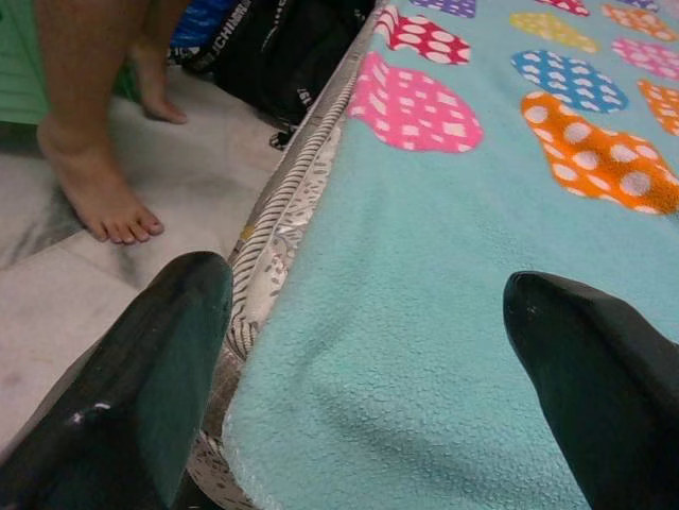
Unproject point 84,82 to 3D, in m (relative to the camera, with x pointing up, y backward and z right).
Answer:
(0.231, -0.580, -0.349)

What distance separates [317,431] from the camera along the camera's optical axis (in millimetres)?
159

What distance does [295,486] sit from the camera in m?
0.148

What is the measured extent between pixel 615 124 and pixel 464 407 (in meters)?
0.369

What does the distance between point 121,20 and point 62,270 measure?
1.285ft

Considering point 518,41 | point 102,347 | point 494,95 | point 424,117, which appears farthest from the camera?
point 518,41

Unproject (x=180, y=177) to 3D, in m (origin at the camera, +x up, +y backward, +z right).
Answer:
(0.151, -0.859, -0.324)

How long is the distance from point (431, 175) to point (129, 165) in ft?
2.497

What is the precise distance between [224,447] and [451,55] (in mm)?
430

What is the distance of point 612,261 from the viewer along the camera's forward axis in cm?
25.9

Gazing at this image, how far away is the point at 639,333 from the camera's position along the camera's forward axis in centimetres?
6.8

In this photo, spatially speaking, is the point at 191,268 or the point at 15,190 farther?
the point at 15,190

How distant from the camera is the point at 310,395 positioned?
163 millimetres

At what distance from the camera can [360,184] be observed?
25.9 cm

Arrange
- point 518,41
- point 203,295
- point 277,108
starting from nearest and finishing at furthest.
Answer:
point 203,295, point 518,41, point 277,108

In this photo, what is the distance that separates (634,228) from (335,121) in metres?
0.216

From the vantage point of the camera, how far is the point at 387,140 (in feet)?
0.988

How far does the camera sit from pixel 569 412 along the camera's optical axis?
0.077 meters

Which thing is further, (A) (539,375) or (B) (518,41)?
(B) (518,41)

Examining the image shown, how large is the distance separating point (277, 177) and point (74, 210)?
2.130 feet

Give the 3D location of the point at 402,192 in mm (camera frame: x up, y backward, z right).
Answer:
(37, -264, 36)

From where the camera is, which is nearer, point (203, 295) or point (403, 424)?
point (203, 295)

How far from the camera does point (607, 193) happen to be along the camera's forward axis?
1.024 feet
